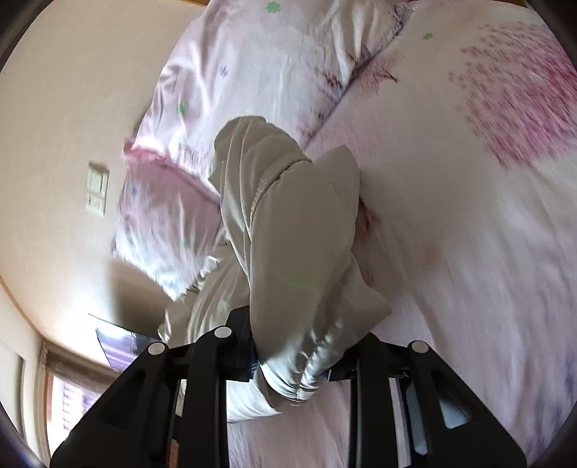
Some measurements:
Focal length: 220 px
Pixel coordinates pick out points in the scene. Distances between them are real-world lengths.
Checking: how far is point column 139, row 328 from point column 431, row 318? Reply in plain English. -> The distance of point column 139, row 328 from point column 431, row 318 is about 1173 mm.
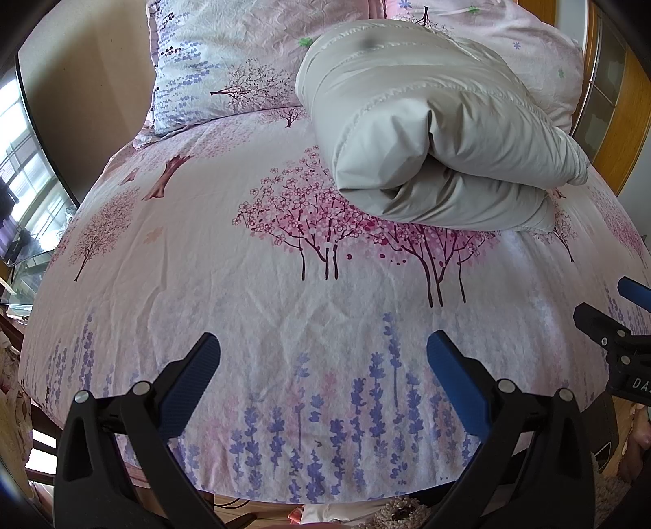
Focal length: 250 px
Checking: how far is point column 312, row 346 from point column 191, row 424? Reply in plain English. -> The distance of point column 312, row 346 from point column 191, row 424 is about 101 mm.
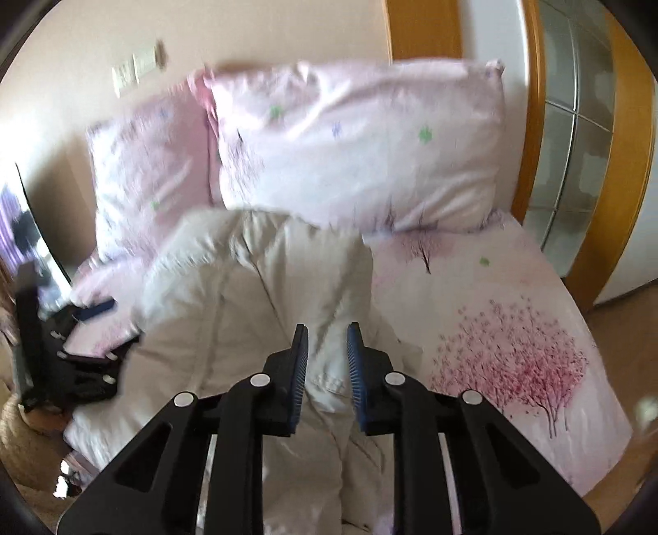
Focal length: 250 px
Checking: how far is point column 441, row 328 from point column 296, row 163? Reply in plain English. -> The distance of point column 441, row 328 from point column 296, row 163 is about 318 mm.
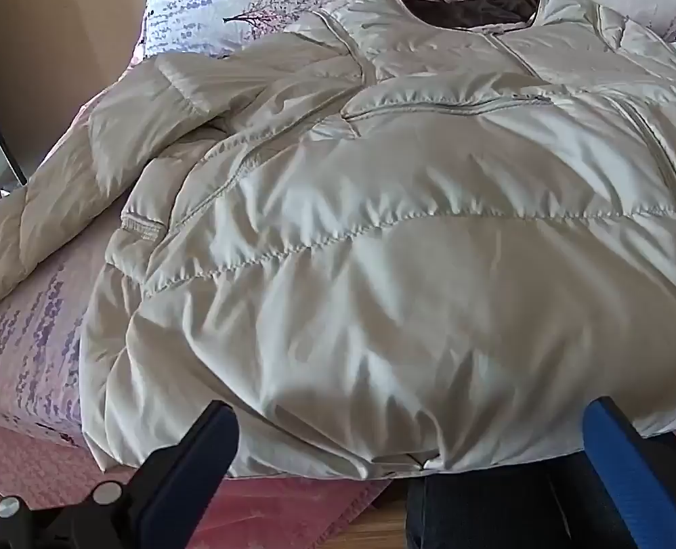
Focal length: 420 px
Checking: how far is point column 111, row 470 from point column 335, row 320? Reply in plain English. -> The distance of point column 111, row 470 from point column 335, row 320 is about 125 mm.
